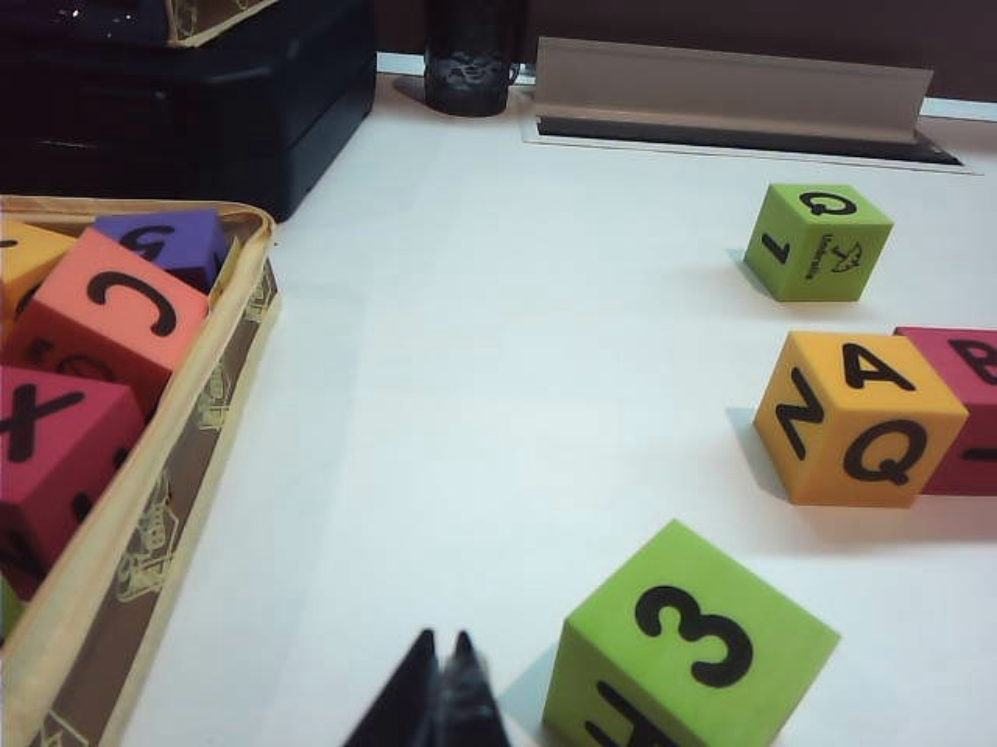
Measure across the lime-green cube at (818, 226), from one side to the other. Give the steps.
Physical size ≈ 6.6 cm
Edge pixels: (817, 299), (820, 185)
Size in the image = √((820 - 817)² + (299 - 185)²) = 114 px
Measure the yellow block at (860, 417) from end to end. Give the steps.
Physical size ≈ 6.8 cm
Edge pixels: (857, 504), (864, 334)
Size in the image = √((864 - 857)² + (504 - 334)²) = 170 px
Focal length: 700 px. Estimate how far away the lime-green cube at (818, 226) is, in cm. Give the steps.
Distance from the camera = focal length × physical size / size in the image = 700 × 6.6 / 114 = 40.5 cm
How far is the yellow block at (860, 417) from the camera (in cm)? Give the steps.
Distance from the camera = focal length × physical size / size in the image = 700 × 6.8 / 170 = 28.0 cm
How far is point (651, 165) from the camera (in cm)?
56.2
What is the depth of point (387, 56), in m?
0.701
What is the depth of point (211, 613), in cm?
22.5
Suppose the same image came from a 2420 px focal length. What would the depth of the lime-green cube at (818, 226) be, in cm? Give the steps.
Distance from the camera = focal length × physical size / size in the image = 2420 × 6.6 / 114 = 140.1 cm
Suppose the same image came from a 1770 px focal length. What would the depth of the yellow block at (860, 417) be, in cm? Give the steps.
Distance from the camera = focal length × physical size / size in the image = 1770 × 6.8 / 170 = 70.8 cm
